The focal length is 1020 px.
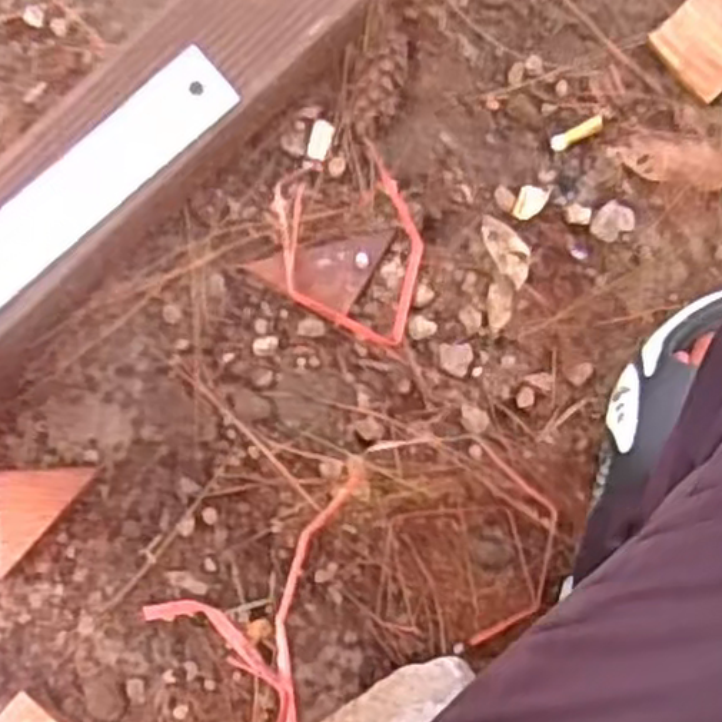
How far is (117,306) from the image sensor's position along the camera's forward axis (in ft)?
1.969

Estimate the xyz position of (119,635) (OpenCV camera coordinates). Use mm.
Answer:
(-136, 158, 582)

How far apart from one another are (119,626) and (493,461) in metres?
0.234

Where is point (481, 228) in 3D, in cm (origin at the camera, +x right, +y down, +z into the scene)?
(7.1, -7.5, 59.7)

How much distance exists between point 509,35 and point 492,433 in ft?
0.749

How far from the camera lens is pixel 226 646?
57.9 cm

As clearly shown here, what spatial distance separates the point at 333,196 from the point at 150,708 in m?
0.312

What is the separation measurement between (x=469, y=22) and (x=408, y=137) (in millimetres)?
74

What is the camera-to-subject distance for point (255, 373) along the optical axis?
0.593 meters

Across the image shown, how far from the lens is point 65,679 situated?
1.908 feet

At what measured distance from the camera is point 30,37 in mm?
618

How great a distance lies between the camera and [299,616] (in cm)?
58.1

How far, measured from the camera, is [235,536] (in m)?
0.585

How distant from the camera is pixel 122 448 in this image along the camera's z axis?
591 millimetres

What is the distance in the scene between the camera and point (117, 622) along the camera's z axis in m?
0.583

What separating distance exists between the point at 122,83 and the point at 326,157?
114 mm

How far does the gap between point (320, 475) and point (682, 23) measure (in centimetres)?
32.6

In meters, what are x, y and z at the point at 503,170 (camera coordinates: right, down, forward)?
(0.084, -0.108, 0.600)
